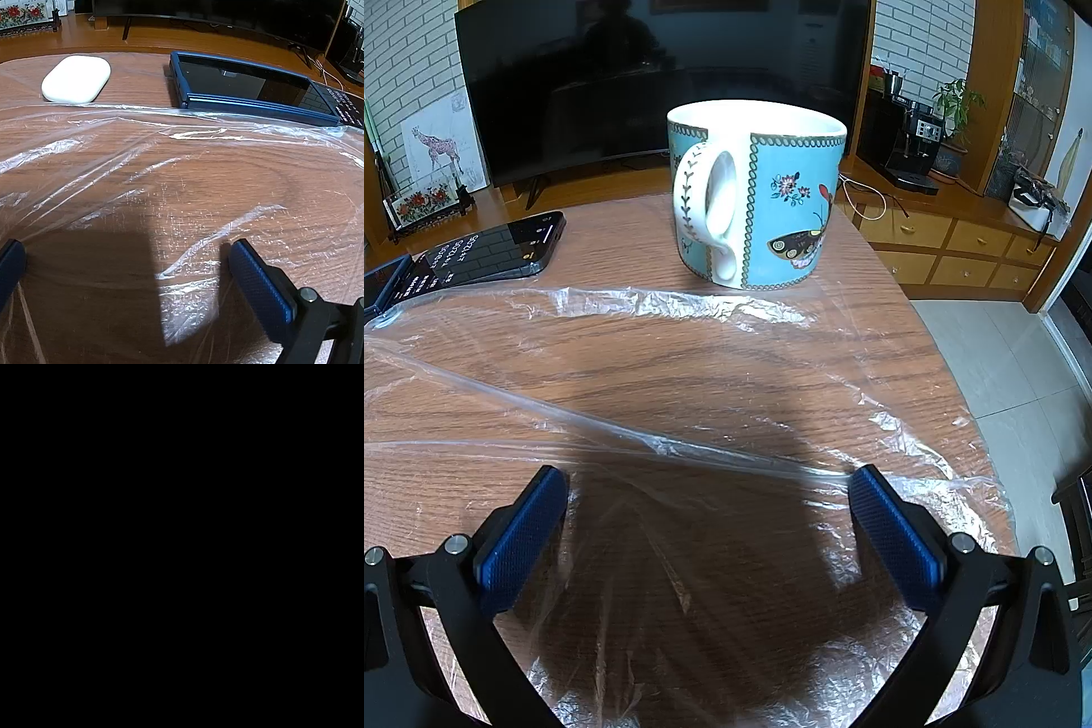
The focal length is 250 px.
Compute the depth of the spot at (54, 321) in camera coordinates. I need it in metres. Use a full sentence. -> From where the picture was taken, the spot at (54, 321) is about 0.084 m away.
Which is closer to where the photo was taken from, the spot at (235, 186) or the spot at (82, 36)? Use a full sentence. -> Depth-wise, of the spot at (235, 186) and the spot at (82, 36), the nearer is the spot at (235, 186).
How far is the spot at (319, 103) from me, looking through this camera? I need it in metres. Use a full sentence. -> The estimated depth of the spot at (319, 103) from the camera is 0.199 m.
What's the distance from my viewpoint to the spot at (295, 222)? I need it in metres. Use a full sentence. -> The scene depth at the spot at (295, 222) is 0.139 m.
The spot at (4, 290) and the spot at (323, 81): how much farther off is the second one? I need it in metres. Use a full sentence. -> The depth gap between the spot at (4, 290) and the farther spot at (323, 81) is 0.947 m.
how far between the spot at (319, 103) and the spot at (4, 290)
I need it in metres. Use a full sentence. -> A string stretched from the spot at (319, 103) to the spot at (4, 290) would measure 0.265 m.
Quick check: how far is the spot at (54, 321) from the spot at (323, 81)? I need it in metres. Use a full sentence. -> As the crow flies, the spot at (54, 321) to the spot at (323, 81) is 1.338 m.
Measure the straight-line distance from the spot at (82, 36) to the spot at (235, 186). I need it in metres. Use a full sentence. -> The spot at (235, 186) lies at a distance from the spot at (82, 36) of about 1.045 m.
